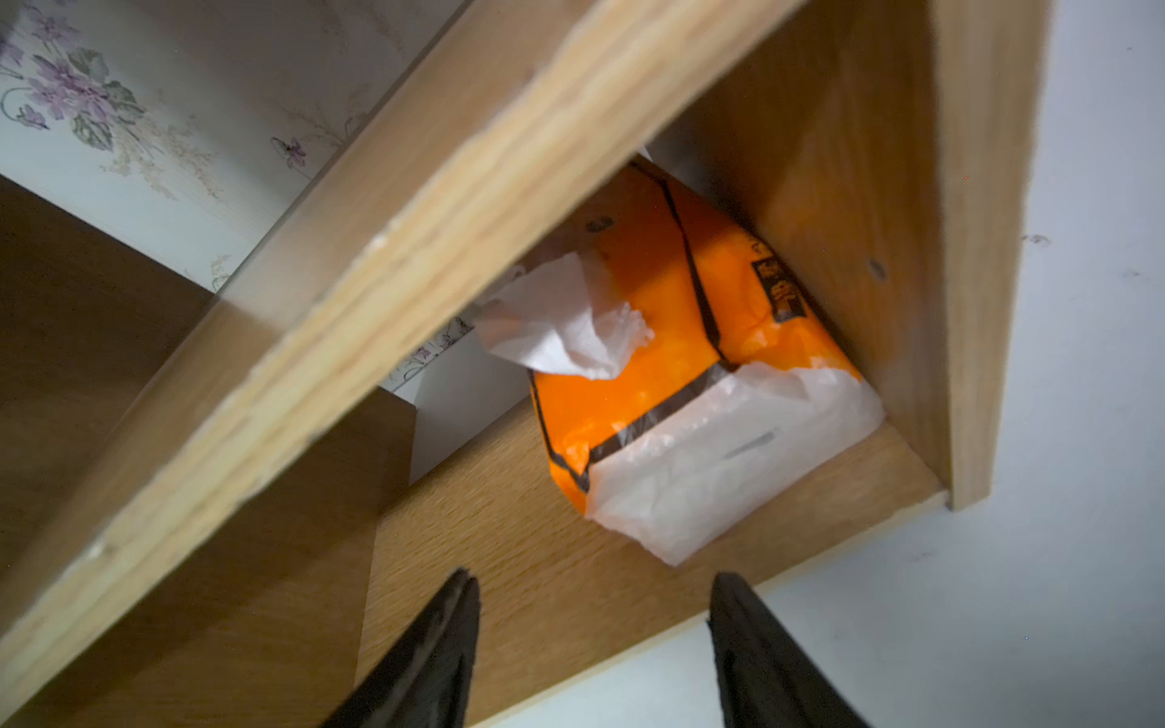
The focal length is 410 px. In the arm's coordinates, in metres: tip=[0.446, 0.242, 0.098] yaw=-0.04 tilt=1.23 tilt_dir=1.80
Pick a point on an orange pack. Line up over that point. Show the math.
Orange pack: pixel (713, 294)
Where the gripper would land: (729, 641)
Error right in the image ≈ 0.044 m (as if seen from straight overhead; perspective puts the point's pixel left of the landing spot)
Error up in the image ≈ 0.072 m
Image right, in the arm's axes = (cos(yaw), sin(yaw)) = (cos(-0.04), sin(-0.04)) = (0.999, -0.040)
Image up, in the arm's axes = (-sin(yaw), cos(yaw)) = (0.040, 0.999)
Move = error right × image right + error up × image up = 0.044 × (0.999, -0.040) + 0.072 × (0.040, 0.999) = (0.047, 0.070) m
New position = tip + move = (0.446, 0.242) + (0.047, 0.070) = (0.493, 0.312) m
Distance to move = √(0.047² + 0.070²) = 0.084 m
Already lined up (within 0.02 m)? 0.084 ≥ 0.02, so no
